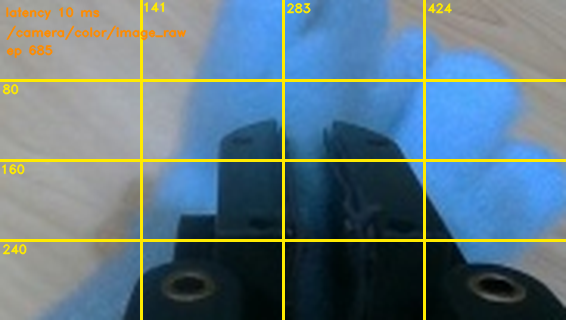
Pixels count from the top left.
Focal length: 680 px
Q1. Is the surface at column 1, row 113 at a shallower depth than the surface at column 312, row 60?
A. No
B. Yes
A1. A

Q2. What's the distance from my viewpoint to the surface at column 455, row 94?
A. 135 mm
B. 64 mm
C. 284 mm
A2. A

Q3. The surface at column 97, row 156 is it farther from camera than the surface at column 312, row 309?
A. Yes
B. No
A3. A

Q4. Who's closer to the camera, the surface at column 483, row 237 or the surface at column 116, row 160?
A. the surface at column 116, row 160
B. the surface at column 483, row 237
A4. B

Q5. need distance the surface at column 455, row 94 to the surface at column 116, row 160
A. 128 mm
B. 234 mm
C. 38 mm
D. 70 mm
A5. A

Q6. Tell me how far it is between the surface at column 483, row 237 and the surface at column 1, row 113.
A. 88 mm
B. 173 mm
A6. B

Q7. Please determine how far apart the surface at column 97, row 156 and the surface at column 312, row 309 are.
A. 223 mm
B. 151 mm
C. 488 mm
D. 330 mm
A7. B

